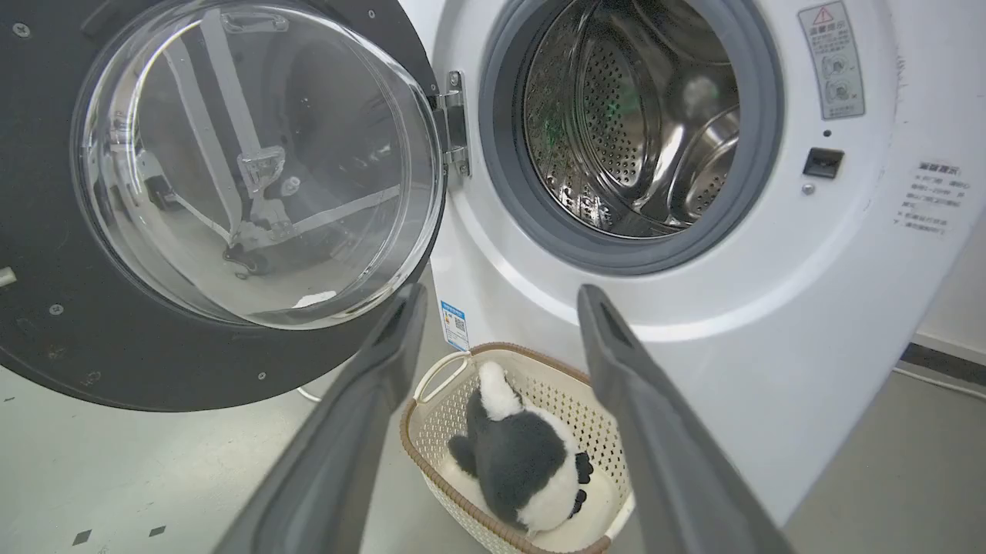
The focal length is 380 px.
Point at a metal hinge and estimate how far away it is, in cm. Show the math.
Pixel: (450, 102)
Endpoints: (447, 75), (454, 169)
Span in pixels = √((454 − 447)² + (169 − 75)²) = 94 px
True span ≈ 12.7 cm
Distance = focal length × true span / span in pixels = 380 × 12.7 / 94 = 51.3 cm
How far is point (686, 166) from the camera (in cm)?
69.2
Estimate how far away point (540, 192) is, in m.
0.55
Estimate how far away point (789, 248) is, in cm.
32.3
